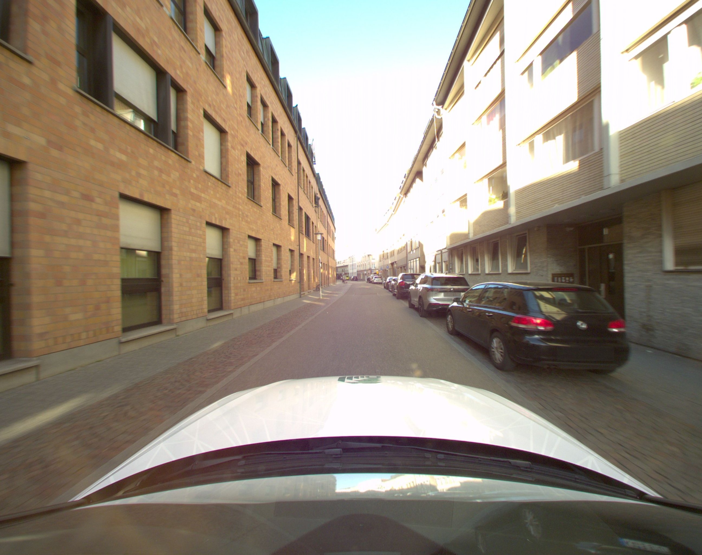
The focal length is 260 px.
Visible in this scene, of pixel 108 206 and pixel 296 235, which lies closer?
pixel 108 206

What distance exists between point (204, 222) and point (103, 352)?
184 inches

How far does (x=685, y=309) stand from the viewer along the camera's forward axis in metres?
4.70

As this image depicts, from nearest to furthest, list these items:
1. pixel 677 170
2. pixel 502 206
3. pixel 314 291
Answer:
pixel 677 170 → pixel 502 206 → pixel 314 291

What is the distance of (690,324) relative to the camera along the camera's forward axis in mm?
4627

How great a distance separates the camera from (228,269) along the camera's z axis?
10301 mm

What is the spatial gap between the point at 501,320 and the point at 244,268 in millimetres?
10178

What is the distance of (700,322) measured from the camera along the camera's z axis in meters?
4.49

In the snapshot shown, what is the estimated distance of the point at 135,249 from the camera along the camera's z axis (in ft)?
22.1

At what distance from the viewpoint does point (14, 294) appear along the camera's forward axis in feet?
14.2

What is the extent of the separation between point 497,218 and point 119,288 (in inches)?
482

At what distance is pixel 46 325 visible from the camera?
4456 millimetres

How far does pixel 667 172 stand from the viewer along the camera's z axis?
4.27 metres

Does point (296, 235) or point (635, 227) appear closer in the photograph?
point (635, 227)

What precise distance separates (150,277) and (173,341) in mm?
1801

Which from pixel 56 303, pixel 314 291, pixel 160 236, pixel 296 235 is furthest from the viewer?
pixel 314 291

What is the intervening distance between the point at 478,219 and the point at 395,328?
24.9 ft

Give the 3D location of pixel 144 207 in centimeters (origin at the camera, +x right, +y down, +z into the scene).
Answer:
(-548, -174, 681)

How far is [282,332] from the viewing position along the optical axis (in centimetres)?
763

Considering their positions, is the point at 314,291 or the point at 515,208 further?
the point at 314,291

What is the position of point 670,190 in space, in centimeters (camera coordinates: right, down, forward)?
(596, -160, 497)

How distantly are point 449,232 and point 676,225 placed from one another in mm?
11260

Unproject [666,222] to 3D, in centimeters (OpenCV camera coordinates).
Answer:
(596, -100, 504)
